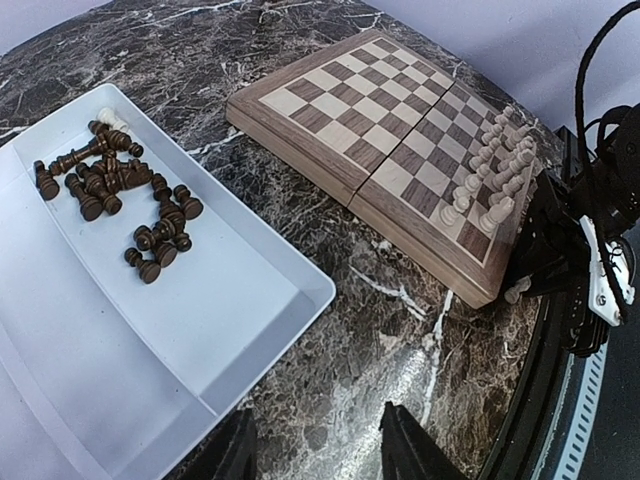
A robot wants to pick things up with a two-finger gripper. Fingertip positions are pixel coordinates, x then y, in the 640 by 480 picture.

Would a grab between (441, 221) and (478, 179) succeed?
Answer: Yes

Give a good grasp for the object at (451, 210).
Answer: [[438, 200], [484, 196]]

